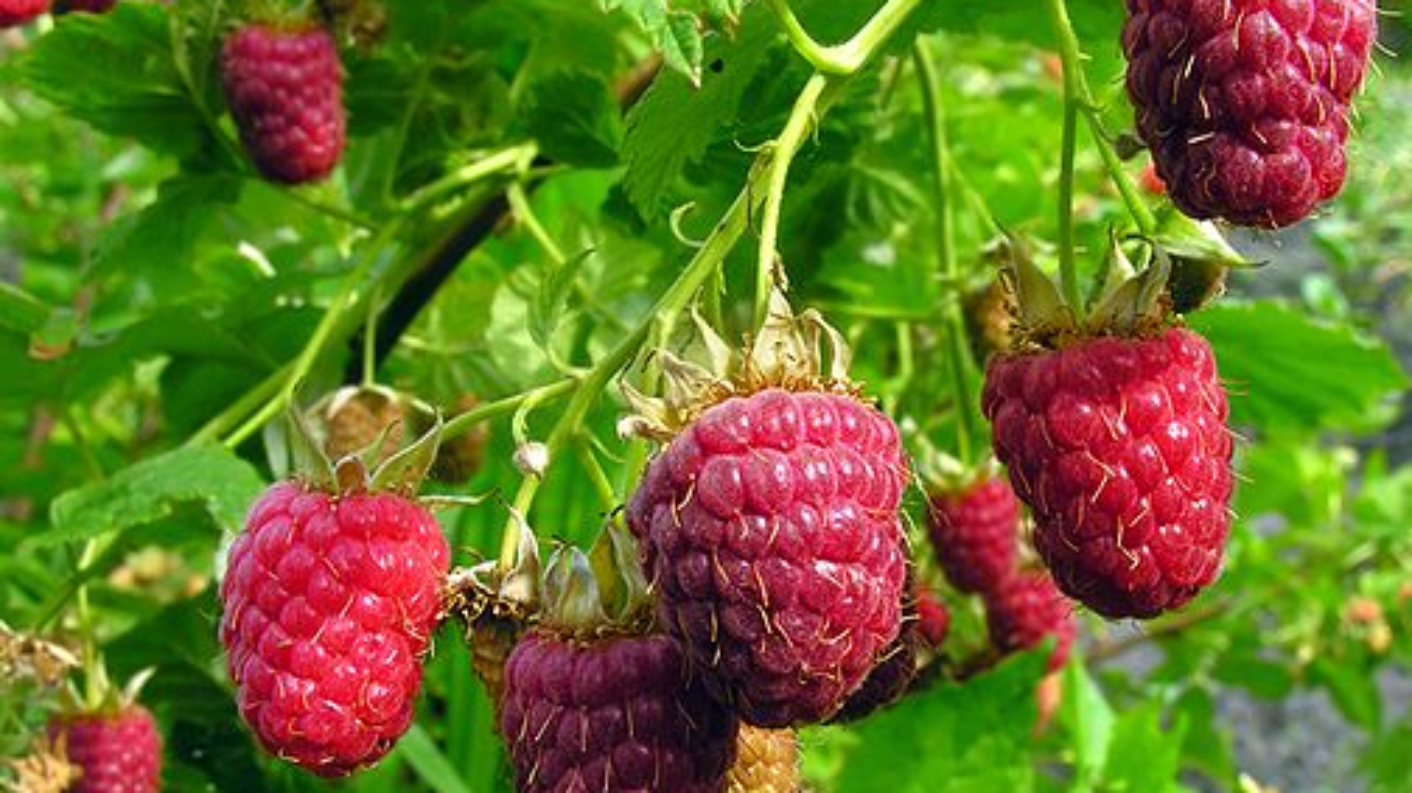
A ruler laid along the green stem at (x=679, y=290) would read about 4.4 centimetres.
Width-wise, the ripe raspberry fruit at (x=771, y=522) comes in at 1.9 centimetres.
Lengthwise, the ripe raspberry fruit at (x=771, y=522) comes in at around 3.1 centimetres.
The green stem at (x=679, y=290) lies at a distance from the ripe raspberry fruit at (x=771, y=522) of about 2.0 centimetres.
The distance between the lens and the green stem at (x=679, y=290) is 23.4 centimetres.
